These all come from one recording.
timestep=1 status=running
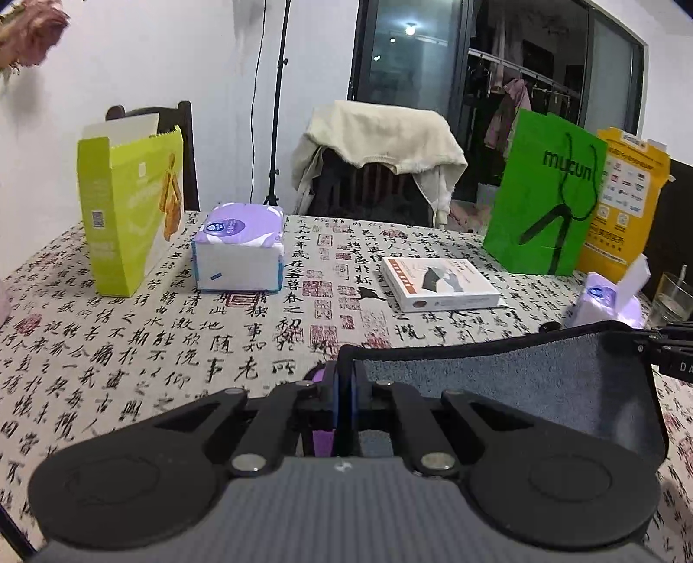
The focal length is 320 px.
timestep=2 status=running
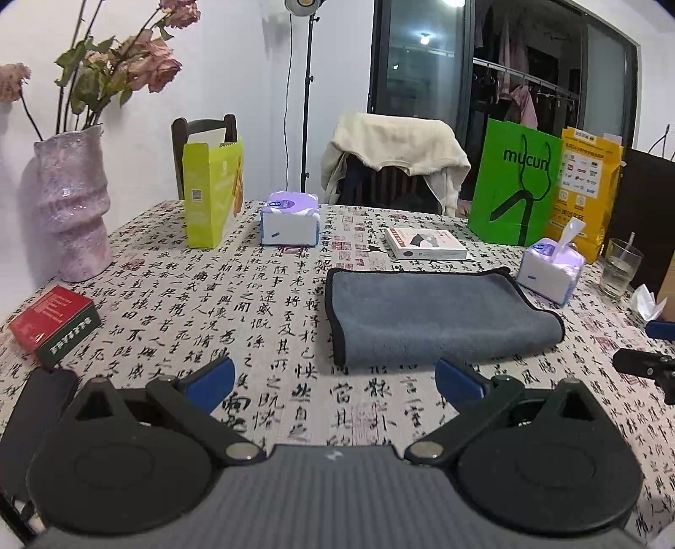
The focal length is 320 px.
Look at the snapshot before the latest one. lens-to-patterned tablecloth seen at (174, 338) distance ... 27 centimeters
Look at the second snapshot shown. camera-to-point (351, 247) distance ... 55 centimeters
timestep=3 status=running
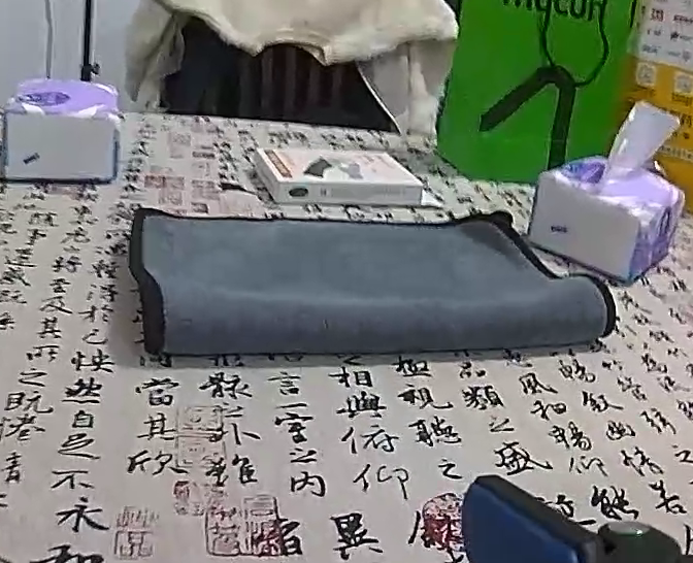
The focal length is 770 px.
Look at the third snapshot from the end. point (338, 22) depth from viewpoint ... 130 centimeters
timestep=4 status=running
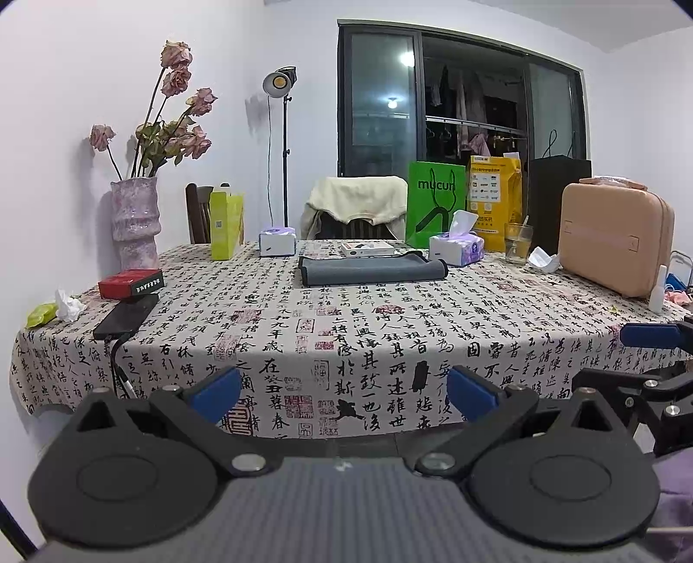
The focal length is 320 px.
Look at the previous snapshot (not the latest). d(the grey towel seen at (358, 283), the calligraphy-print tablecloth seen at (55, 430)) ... 20 centimeters
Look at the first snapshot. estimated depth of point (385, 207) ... 130 centimeters
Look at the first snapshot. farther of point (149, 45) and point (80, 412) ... point (149, 45)
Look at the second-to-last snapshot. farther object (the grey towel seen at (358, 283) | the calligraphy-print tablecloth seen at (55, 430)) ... the grey towel
